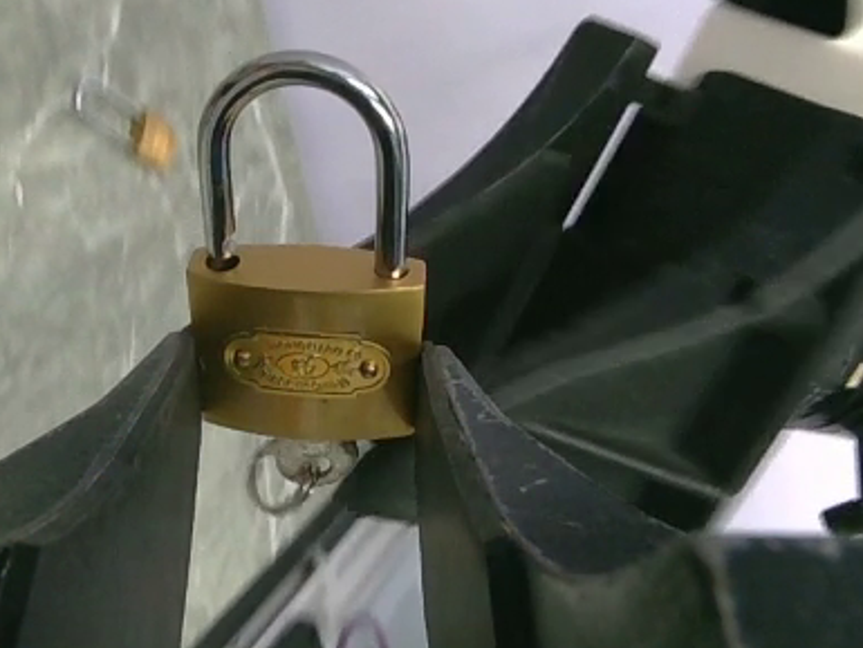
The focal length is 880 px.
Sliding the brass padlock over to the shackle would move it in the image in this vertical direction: up.
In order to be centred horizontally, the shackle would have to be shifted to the right.
